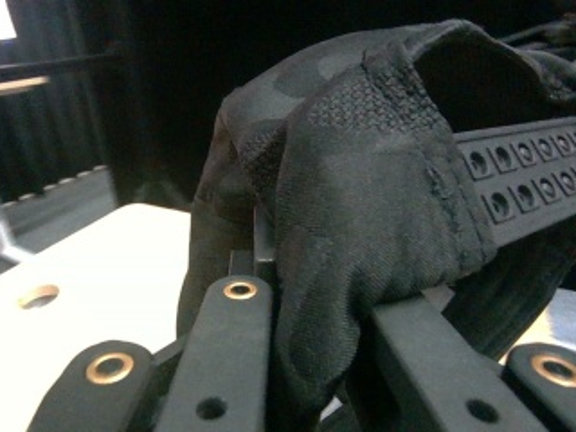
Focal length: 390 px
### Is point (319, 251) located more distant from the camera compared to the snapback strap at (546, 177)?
No.

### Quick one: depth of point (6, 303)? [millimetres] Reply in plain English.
The estimated depth of point (6, 303) from the camera is 422 millimetres.

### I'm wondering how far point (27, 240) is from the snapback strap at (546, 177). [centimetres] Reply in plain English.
Point (27, 240) lies at a distance from the snapback strap at (546, 177) of about 208.1 centimetres.

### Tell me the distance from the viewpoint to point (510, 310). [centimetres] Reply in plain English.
In camera coordinates, point (510, 310) has a depth of 14.6 centimetres.

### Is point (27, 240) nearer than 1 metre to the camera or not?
No.

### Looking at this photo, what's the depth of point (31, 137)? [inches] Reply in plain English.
The range from the camera to point (31, 137) is 81.5 inches.

